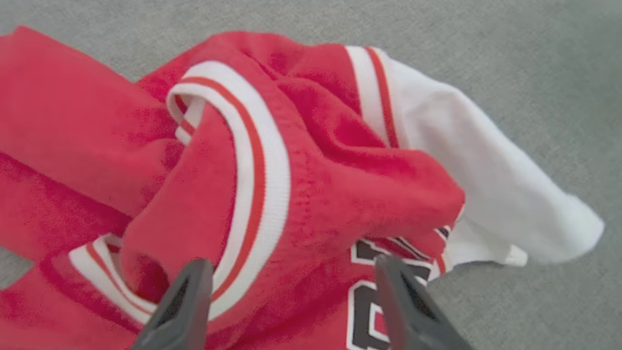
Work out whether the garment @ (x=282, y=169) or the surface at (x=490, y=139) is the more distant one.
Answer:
The surface at (x=490, y=139).
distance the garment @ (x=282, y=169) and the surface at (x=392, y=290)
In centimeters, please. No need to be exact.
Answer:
5 centimeters.
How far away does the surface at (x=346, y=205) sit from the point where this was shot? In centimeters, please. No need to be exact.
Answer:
13 centimeters.
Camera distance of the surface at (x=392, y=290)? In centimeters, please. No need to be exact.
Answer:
9 centimeters.
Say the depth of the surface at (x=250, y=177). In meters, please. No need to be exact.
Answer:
0.13 meters.
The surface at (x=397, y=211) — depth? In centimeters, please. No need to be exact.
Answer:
14 centimeters.
